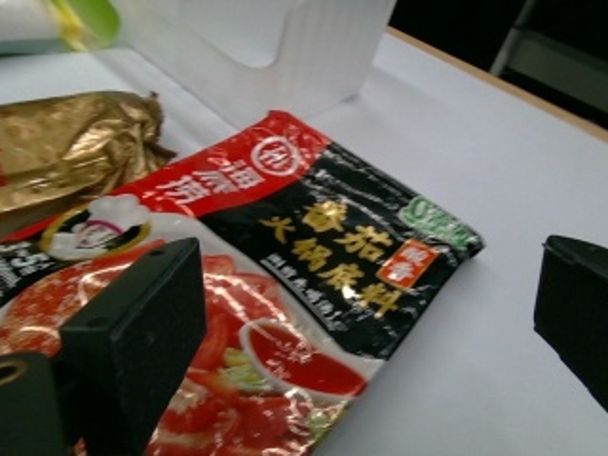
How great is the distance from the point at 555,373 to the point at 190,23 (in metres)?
0.308

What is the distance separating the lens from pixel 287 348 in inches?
6.17

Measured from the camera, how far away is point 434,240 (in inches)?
8.13

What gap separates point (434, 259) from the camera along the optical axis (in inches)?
7.83

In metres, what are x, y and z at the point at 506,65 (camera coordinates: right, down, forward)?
(0.784, -0.629, 1.538)

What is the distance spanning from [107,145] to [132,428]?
0.175 meters

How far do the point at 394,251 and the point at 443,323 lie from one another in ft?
0.154

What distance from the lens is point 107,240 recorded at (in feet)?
0.546

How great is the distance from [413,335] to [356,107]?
0.670ft

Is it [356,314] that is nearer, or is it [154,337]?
[154,337]

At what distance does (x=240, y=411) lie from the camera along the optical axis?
136 millimetres

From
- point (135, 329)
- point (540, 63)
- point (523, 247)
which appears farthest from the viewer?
point (540, 63)

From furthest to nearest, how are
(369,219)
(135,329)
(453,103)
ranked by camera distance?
(453,103)
(369,219)
(135,329)

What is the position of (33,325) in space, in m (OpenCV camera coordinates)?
(-0.084, 0.031, 0.134)

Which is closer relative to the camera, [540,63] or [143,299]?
[143,299]

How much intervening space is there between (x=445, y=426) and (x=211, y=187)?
0.151 m

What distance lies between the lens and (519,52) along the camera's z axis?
1.503m

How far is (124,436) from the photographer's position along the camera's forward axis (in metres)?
0.063

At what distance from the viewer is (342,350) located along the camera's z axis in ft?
0.529

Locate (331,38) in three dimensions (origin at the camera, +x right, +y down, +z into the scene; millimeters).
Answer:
(18, -123, 268)

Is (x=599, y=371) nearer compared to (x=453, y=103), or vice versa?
(x=599, y=371)

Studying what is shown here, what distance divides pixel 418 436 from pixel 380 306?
0.056m

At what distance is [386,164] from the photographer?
29.2 cm
